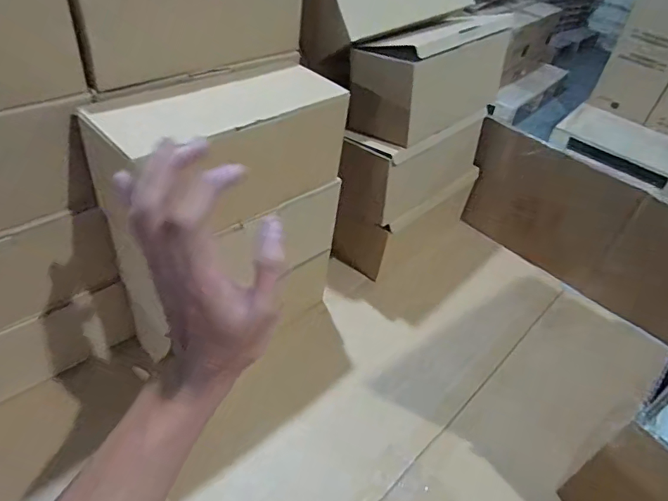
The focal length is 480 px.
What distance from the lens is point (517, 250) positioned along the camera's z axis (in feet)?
2.457

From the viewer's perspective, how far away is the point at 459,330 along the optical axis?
63.4cm

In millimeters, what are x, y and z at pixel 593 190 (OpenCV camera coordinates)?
(354, -82, 655)

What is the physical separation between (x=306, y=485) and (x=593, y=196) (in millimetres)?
519

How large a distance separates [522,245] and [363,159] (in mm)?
322

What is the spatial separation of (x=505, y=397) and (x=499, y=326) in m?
0.109

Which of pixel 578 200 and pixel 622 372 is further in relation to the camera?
pixel 578 200

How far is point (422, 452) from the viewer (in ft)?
1.663

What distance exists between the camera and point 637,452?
1.314ft

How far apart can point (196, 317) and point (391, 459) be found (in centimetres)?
29.8

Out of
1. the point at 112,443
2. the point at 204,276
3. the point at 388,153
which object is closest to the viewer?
the point at 204,276

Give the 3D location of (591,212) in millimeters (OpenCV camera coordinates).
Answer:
(354, -53, 663)

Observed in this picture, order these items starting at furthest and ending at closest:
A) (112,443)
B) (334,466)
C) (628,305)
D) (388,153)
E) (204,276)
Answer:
1. (628,305)
2. (388,153)
3. (334,466)
4. (112,443)
5. (204,276)

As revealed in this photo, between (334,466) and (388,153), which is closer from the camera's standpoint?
(334,466)

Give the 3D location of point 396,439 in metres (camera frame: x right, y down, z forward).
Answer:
(0.066, 0.198, 0.511)

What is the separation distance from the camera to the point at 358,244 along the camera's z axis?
635 mm

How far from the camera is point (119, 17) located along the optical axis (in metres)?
0.366

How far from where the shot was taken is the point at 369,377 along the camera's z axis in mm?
560

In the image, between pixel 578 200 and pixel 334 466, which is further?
pixel 578 200

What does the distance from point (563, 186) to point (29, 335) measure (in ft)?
2.222

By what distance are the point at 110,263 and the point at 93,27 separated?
21.3cm

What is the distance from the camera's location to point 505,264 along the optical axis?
738mm

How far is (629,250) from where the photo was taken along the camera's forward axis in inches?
24.62
